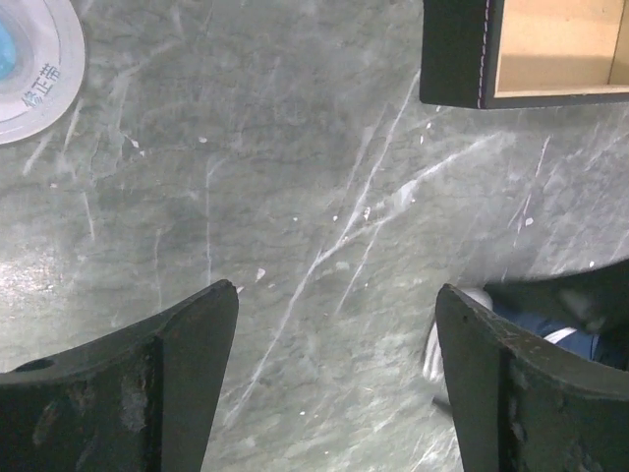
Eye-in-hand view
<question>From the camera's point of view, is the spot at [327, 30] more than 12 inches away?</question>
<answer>no</answer>
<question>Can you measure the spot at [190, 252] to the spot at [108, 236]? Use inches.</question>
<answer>1.3</answer>
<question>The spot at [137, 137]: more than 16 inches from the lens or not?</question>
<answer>no</answer>
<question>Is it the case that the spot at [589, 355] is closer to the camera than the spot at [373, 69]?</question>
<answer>no</answer>
